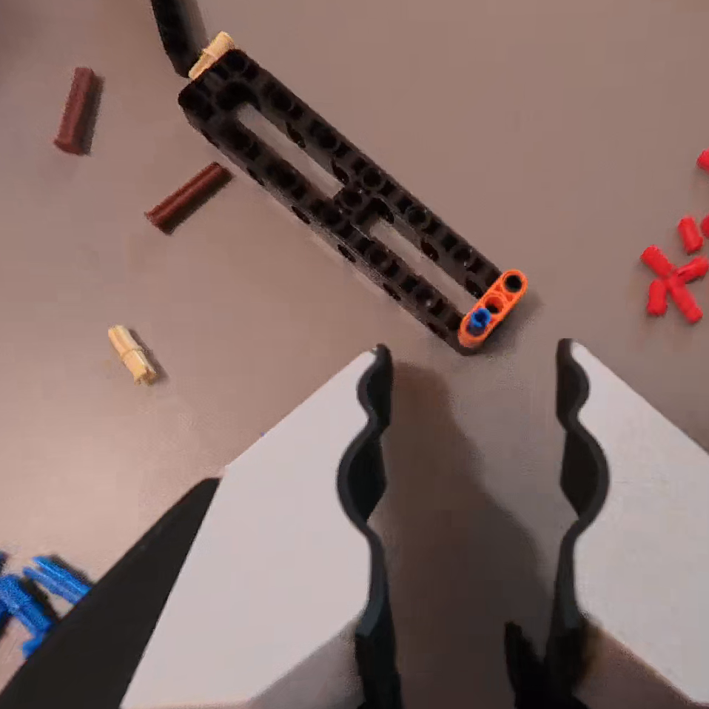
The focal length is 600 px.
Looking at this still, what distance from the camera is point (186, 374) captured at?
16.7cm

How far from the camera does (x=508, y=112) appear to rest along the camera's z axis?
0.184 meters

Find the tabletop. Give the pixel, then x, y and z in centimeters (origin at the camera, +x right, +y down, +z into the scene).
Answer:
(531, 27), at (5.8, -10.2, 19.0)

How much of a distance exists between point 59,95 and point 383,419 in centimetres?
13.0

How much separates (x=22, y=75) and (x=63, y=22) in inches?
0.74

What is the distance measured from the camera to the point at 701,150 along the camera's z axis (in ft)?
0.585

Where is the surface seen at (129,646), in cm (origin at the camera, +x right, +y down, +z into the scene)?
(-2.4, 3.4, 7.1)

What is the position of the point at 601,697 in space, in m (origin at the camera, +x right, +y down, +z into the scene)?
(0.029, 0.040, 0.062)

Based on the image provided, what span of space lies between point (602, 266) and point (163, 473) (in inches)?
5.27

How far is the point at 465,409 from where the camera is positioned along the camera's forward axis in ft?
0.529

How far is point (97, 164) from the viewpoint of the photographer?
182 mm

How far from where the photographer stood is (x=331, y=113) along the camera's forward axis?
7.27 inches

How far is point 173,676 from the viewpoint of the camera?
0.067 metres

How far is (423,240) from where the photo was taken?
167mm

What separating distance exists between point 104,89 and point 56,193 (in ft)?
0.107
